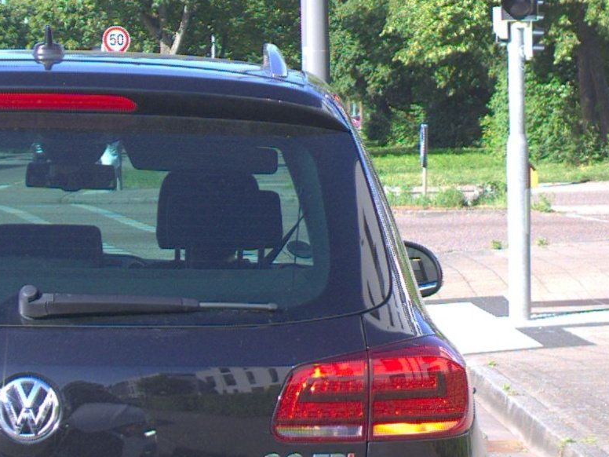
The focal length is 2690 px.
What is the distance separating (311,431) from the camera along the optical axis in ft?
15.5

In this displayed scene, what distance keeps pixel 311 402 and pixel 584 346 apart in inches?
509

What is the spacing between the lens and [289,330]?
4836 mm

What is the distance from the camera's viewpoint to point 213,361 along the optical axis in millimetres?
4666

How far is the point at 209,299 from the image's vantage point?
4.82 metres

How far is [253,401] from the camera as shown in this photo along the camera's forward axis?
468 centimetres

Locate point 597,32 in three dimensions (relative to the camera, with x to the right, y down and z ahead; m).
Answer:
(5.41, -3.60, 49.85)

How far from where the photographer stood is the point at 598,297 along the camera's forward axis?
2191 centimetres

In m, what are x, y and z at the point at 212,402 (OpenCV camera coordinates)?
(-0.16, 0.30, 4.68)

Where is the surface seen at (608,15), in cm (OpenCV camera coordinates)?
(583, -407, 5176)

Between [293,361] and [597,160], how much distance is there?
4820cm

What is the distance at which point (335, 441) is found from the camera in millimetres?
4660

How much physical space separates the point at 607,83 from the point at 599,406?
38.7 metres

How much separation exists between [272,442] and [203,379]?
0.16 metres

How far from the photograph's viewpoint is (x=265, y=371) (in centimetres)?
478

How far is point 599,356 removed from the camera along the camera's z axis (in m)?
16.6

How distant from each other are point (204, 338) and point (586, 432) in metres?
8.03
